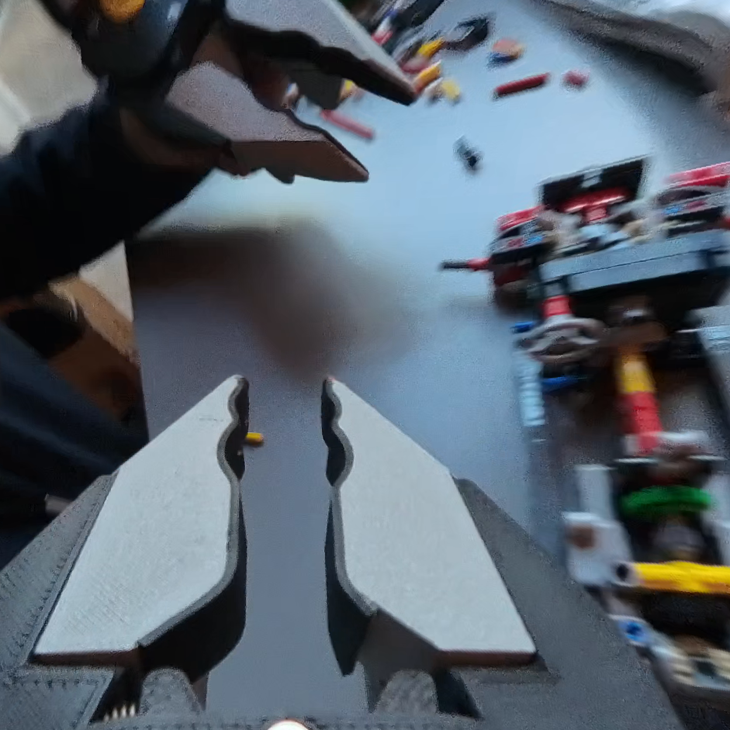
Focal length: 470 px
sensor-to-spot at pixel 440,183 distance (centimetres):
31.6
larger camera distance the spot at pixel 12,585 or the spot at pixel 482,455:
spot at pixel 482,455
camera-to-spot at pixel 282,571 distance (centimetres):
19.8
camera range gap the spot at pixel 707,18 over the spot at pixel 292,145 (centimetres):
4.6
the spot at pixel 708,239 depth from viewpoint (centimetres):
18.2
